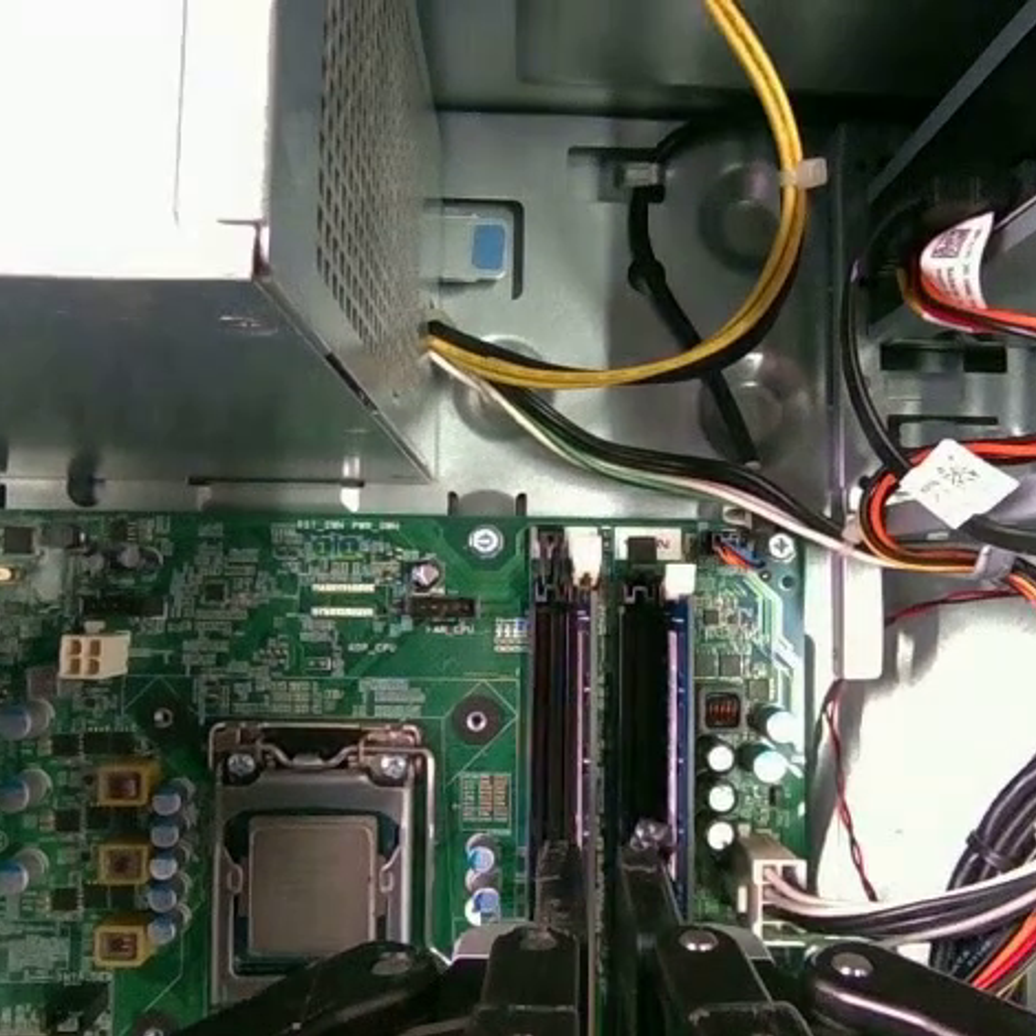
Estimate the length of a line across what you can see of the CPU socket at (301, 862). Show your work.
Real size ≈ 5.0 cm
Opposite edges: (214, 862), (430, 862)
Size in the image = 430 - 214 = 216 px
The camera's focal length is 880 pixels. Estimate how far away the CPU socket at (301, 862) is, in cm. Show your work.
Distance = focal length * real size / size in the image = 880 * 5.0 / 216 = 20.4 cm
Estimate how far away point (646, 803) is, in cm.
19.5
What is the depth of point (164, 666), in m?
0.21
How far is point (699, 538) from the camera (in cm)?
21.5
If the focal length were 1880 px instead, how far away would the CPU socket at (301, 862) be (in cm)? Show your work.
Distance = focal length * real size / size in the image = 1880 * 5.0 / 216 = 43.5 cm
